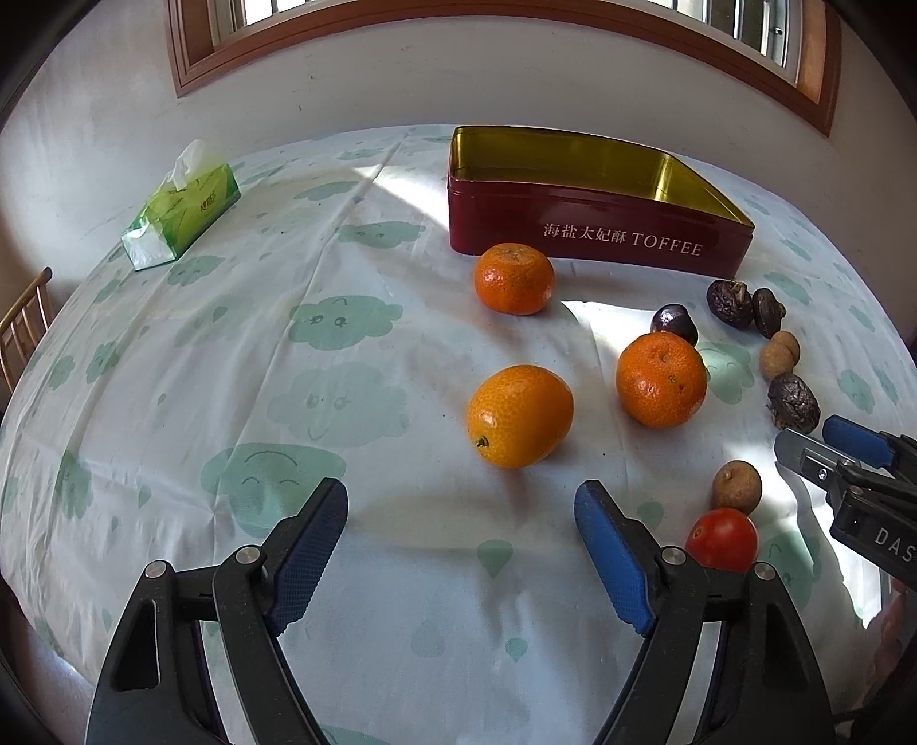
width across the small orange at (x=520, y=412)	1.6 inches.
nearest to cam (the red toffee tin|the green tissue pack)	The red toffee tin.
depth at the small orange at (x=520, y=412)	4.5 inches.
